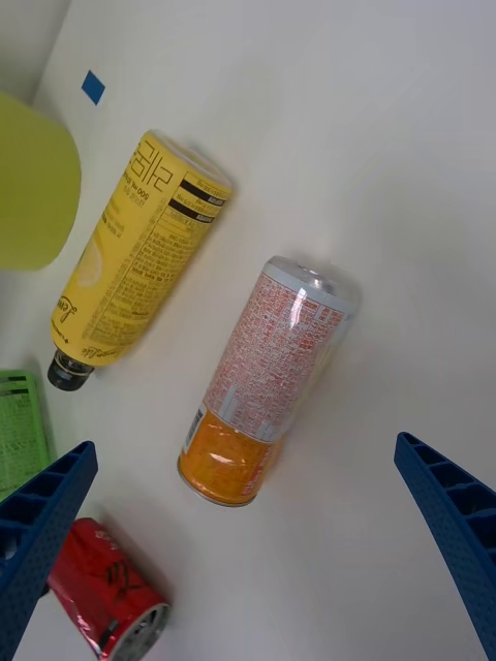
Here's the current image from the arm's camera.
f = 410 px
Input: How far does the red can located at (106, 600) lie from the point of view of this shot? Report lengths in inches. Number only.
Output: 10.6
Input: Depth check: is pixel (98, 434) in front of the yellow bottle located at (138, 265) from the camera's point of view? Reply YES or NO.
Output: NO
Input: I'm trying to figure out if pixel (296, 30) or the green-labelled bottle located at (20, 433) is closer to the camera. Which?
Output: pixel (296, 30)
